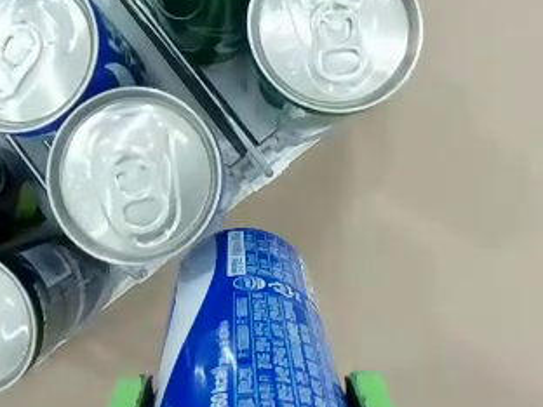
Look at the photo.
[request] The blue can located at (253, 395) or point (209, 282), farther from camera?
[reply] Point (209, 282)
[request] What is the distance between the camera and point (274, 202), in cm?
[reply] Around 32.2 cm
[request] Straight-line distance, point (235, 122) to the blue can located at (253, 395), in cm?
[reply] Around 20.9 cm
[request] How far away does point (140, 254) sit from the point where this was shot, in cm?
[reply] Around 18.1 cm
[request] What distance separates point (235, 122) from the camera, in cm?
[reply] Around 31.2 cm
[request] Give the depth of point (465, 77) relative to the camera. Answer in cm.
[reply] Around 32.3 cm
